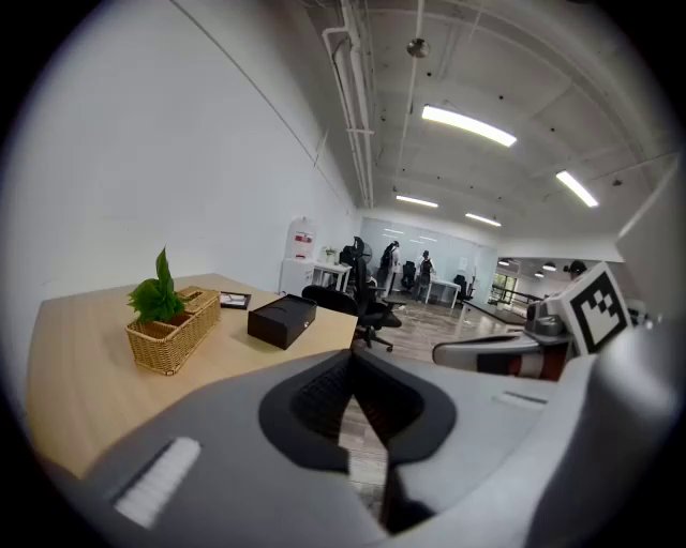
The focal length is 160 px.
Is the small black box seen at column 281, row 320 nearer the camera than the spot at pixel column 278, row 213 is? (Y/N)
Y
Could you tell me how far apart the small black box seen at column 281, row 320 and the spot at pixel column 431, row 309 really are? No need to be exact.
around 169 inches
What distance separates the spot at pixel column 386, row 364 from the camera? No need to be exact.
around 3 inches
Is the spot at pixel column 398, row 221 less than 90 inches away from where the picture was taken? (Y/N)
N
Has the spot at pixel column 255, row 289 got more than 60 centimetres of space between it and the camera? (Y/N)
Y
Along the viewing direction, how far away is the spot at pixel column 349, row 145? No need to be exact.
around 118 inches
